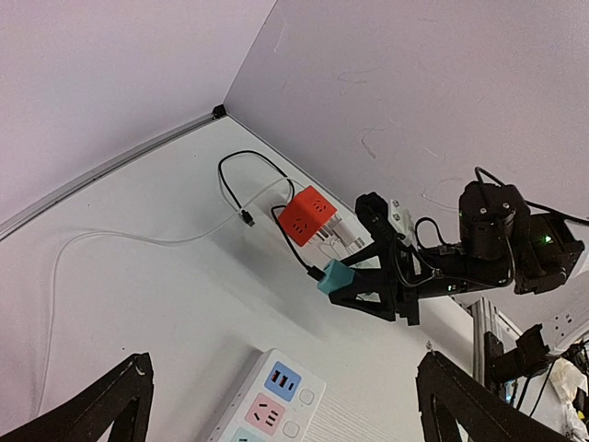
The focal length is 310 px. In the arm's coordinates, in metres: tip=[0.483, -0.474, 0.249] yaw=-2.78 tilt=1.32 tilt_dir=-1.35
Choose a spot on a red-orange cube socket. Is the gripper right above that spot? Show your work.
Red-orange cube socket: at (309, 211)
Spot straight below the gripper: (167, 434)
Offset right in the picture ≈ 0.122 m
Offset up in the picture ≈ 0.302 m
Picture right, in the arm's axes = (cos(yaw), sin(yaw)) = (cos(-2.78), sin(-2.78)) = (-0.935, -0.354)
Picture up, in the arm's axes = (-sin(yaw), cos(yaw)) = (0.354, -0.935)
Move = offset right · picture right + offset up · picture up = 0.122 · (-0.935, -0.354) + 0.302 · (0.354, -0.935) = (-0.007, -0.326) m
New position = tip + move = (0.483, -0.474) + (-0.007, -0.326) = (0.476, -0.800) m
Distance to move = √((-0.007)² + (-0.326)²) = 0.326 m
Lined up (within 0.02 m)? 0.326 ≥ 0.02, so no
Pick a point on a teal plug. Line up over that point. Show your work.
Teal plug: at (338, 276)
Spot straight below the gripper: (167, 434)
Offset right in the picture ≈ 0.141 m
Offset up in the picture ≈ 0.182 m
Picture right, in the arm's axes = (cos(yaw), sin(yaw)) = (cos(-2.78), sin(-2.78)) = (-0.935, -0.354)
Picture up, in the arm's axes = (-sin(yaw), cos(yaw)) = (0.354, -0.935)
Move = offset right · picture right + offset up · picture up = 0.141 · (-0.935, -0.354) + 0.182 · (0.354, -0.935) = (-0.067, -0.220) m
New position = tip + move = (0.483, -0.474) + (-0.067, -0.220) = (0.416, -0.694) m
Distance to move = √((-0.067)² + (-0.220)²) = 0.230 m
Already lined up (within 0.02 m)? 0.230 ≥ 0.02, so no
